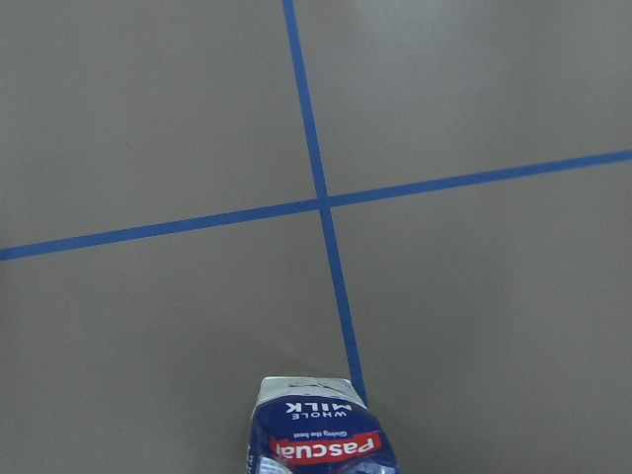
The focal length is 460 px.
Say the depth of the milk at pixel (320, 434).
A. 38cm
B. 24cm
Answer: B
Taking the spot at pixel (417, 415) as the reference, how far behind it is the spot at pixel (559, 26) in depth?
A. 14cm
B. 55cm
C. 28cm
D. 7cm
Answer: D
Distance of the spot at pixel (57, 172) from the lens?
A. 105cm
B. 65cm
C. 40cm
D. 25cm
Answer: C
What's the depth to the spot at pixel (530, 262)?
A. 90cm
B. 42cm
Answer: B
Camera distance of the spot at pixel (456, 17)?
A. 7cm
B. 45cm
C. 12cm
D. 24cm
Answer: B
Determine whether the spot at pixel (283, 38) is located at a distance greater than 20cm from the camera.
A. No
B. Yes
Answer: B
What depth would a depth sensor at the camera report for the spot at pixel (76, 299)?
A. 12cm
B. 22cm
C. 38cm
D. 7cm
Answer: C
